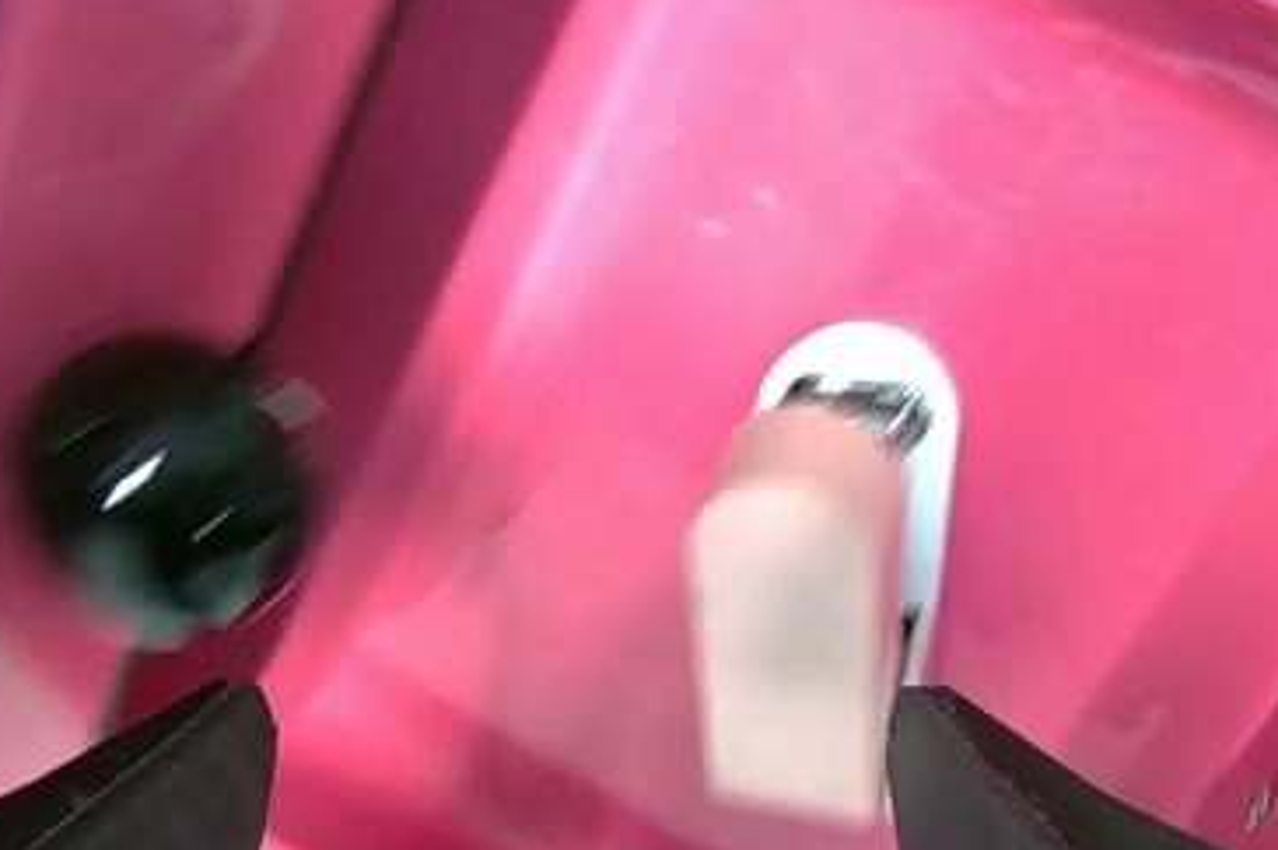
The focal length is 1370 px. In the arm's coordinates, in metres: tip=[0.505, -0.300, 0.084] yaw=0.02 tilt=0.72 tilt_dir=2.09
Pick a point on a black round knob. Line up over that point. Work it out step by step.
Black round knob: pixel (166, 477)
Spot straight below the gripper: (766, 562)
Gap right in the picture ≈ -0.025 m
Gap up in the picture ≈ 0.030 m
Picture right, in the arm's axes = (cos(yaw), sin(yaw)) = (cos(0.02), sin(0.02)) = (1.000, 0.020)
Picture up, in the arm's axes = (-sin(yaw), cos(yaw)) = (-0.020, 1.000)
Move = gap right × picture right + gap up × picture up = -0.025 × (1.000, 0.020) + 0.030 × (-0.020, 1.000) = (-0.026, 0.029) m
Goal = tip + move = (0.505, -0.300) + (-0.026, 0.029) = (0.479, -0.271) m
Length of the move = √((-0.026)² + 0.029²) = 0.039 m
Lined up already (within 0.02 m)? 0.039 ≥ 0.02, so no
